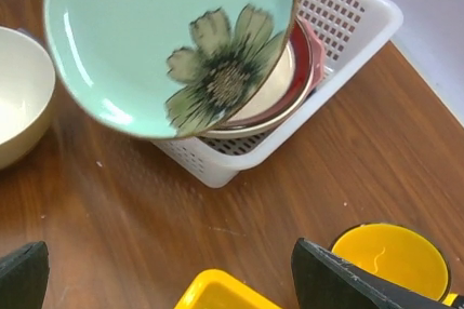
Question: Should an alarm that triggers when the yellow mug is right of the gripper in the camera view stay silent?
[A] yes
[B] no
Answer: B

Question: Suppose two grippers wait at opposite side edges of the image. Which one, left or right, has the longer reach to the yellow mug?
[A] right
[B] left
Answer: B

